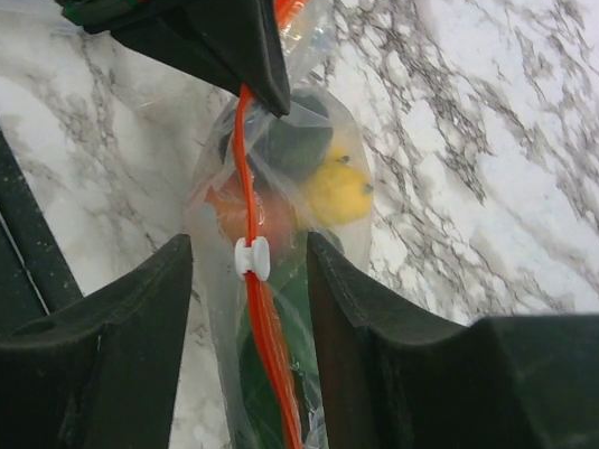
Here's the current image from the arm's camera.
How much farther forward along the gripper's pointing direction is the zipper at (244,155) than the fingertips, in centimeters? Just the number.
4.4
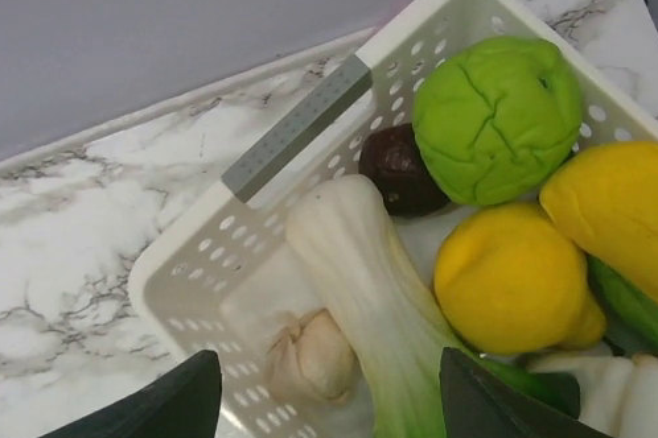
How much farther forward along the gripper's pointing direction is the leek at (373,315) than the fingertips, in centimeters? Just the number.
6.4
